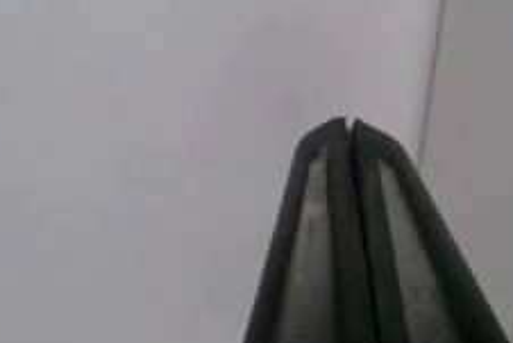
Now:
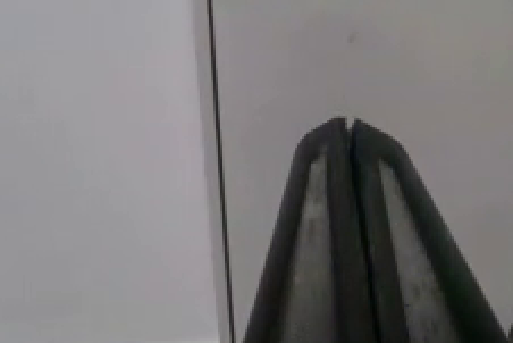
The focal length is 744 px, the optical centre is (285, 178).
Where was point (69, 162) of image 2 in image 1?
[261, 199]
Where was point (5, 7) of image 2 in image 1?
[226, 44]
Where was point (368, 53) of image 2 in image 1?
out of view
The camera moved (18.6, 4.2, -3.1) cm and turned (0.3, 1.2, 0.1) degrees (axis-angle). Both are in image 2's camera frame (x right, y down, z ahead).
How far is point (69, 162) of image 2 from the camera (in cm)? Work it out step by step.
In image 1: (261, 199)
Lens distortion: small
Corrected for the turn = (261, 199) rotated by (-0.3, -1.2, -0.1) degrees = (245, 203)
Shift in x = 245 - 69 = 176 px
Pixels from centre = 245 - 285 = -40 px
Depth = (focal length · move right - pixels from centre · move ahead) / shift = (744 · 18.6 - (-40) · (-3.1)) / 176 = (13838.4 - 124) / 176 = 13714.4 / 176 = 77.9 cm
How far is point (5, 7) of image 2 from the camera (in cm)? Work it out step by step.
In image 1: (226, 44)
Lens distortion: small
Corrected for the turn = (226, 44) rotated by (-0.3, -1.2, -0.1) degrees = (210, 48)
Shift in x = 210 - 5 = 205 px
Pixels from centre = 210 - 285 = -75 px
Depth = (focal length · move right - pixels from centre · move ahead) / shift = (744 · 18.6 - (-75) · (-3.1)) / 205 = (13838.4 - 232.5) / 205 = 13605.9 / 205 = 66.4 cm
